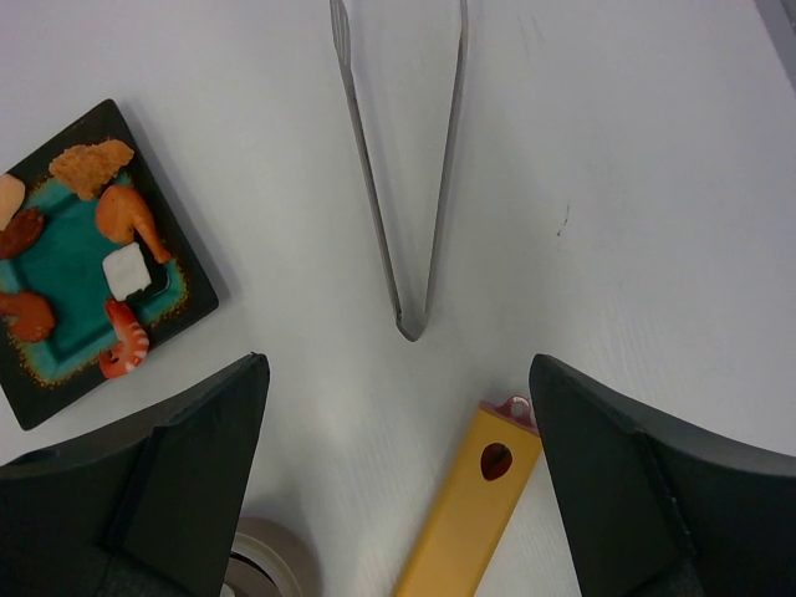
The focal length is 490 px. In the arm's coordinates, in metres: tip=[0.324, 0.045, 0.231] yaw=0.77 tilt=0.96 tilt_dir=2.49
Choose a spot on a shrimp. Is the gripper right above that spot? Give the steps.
Shrimp: at (128, 353)
Going straight down, the gripper lands at: (462, 351)
Offset right in the picture ~ -0.254 m
Offset up in the picture ~ 0.000 m
Picture right, in the arm's axes = (cos(yaw), sin(yaw)) = (cos(0.77), sin(0.77)) = (0.718, 0.696)
Picture up, in the arm's axes = (-sin(yaw), cos(yaw)) = (-0.696, 0.718)
Move = offset right * picture right + offset up * picture up = -0.254 * (0.718, 0.696) + 0.000 * (-0.696, 0.718) = (-0.182, -0.177) m
New position = tip + move = (0.324, 0.045) + (-0.182, -0.177) = (0.142, -0.132) m
Distance to move = sqrt((-0.182)**2 + (-0.177)**2) = 0.254 m
Lined up (within 0.02 m)? 0.254 >= 0.02, so no
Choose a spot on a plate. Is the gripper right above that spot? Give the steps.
Plate: at (47, 373)
Going straight down, the gripper lands at: (462, 351)
Offset right in the picture ~ -0.352 m
Offset up in the picture ~ -0.018 m
Picture right, in the arm's axes = (cos(yaw), sin(yaw)) = (cos(0.77), sin(0.77)) = (0.718, 0.696)
Picture up, in the arm's axes = (-sin(yaw), cos(yaw)) = (-0.696, 0.718)
Move = offset right * picture right + offset up * picture up = -0.352 * (0.718, 0.696) + (-0.018) * (-0.696, 0.718) = (-0.240, -0.258) m
New position = tip + move = (0.324, 0.045) + (-0.240, -0.258) = (0.084, -0.213) m
Distance to move = sqrt((-0.240)**2 + (-0.258)**2) = 0.352 m
Lined up (within 0.02 m)? 0.352 >= 0.02, so no
